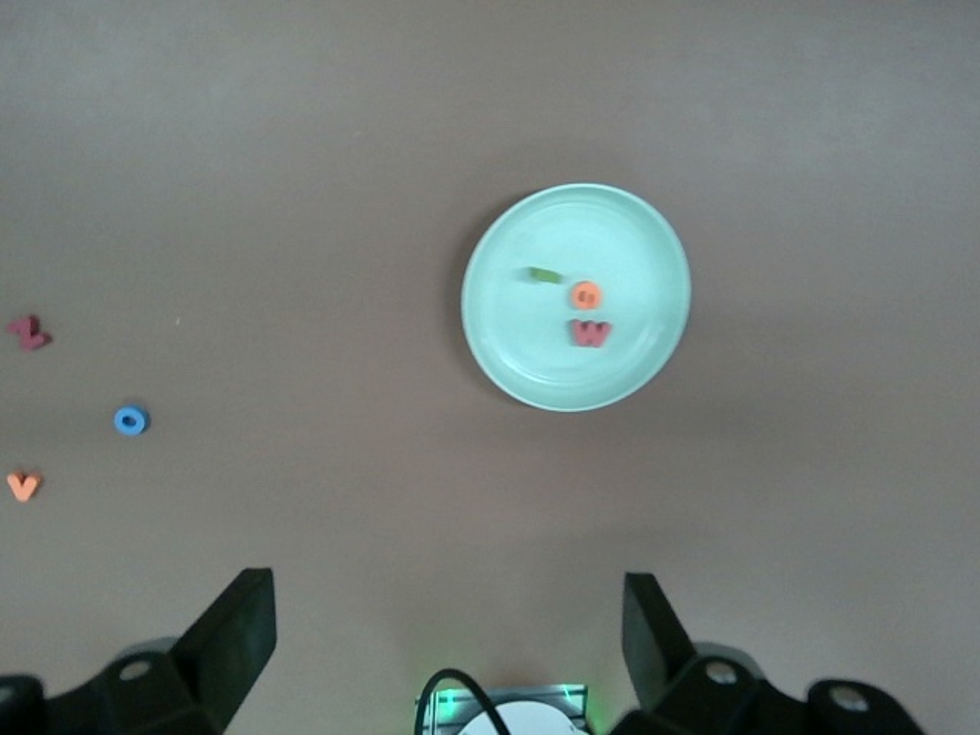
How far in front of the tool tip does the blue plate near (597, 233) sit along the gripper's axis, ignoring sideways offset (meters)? 0.363 m.
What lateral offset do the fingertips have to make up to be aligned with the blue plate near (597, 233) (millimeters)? Right by 104 mm.
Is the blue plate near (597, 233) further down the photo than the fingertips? No.
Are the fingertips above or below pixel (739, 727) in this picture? Above.
